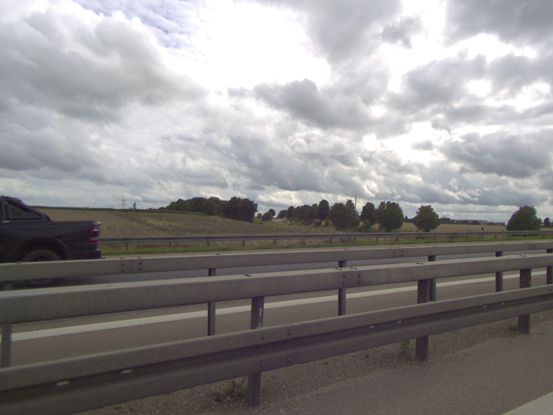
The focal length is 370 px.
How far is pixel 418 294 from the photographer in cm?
682

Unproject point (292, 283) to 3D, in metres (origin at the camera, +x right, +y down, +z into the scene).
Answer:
(0.13, 0.61, 3.02)

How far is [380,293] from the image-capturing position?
697 cm

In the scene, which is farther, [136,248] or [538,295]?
[136,248]

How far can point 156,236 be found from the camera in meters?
9.69

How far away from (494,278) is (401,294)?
2.16m

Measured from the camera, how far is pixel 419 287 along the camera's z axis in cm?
752

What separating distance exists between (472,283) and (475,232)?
1020 inches

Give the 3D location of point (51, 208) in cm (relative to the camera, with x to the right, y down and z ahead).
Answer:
(-530, 2, 888)

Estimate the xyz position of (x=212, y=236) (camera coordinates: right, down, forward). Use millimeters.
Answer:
(-3311, 1476, 19399)

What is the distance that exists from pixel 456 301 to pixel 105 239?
7.76 meters

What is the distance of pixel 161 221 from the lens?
9.71m

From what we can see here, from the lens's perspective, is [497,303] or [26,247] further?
[26,247]

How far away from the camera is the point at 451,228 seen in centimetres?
2858

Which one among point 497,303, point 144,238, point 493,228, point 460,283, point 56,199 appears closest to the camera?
point 497,303

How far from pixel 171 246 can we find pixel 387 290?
5.54 meters

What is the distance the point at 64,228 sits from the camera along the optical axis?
28.3 feet

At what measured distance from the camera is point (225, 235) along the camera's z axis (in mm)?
19817

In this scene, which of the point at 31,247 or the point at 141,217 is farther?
the point at 141,217

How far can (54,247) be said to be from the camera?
8.37m

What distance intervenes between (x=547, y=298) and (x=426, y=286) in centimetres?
204

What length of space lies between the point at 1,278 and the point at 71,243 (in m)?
5.33

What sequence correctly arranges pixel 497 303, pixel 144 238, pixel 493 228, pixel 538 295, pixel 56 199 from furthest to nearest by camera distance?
pixel 493 228, pixel 144 238, pixel 56 199, pixel 538 295, pixel 497 303
